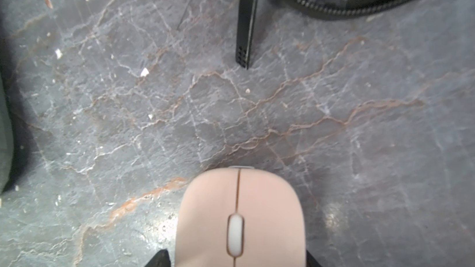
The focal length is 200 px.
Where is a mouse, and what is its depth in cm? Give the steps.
Location: (230, 207)
Edges: (175, 250), (306, 250)
Span in the image = 306 − 175 = 131 px
Physical span ≈ 5.0 cm
Depth = focal length × physical span / span in the image = 200 × 5.0 / 131 = 7.6 cm
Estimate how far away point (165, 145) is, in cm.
10.4
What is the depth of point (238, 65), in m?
0.094
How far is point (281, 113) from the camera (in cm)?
9.3
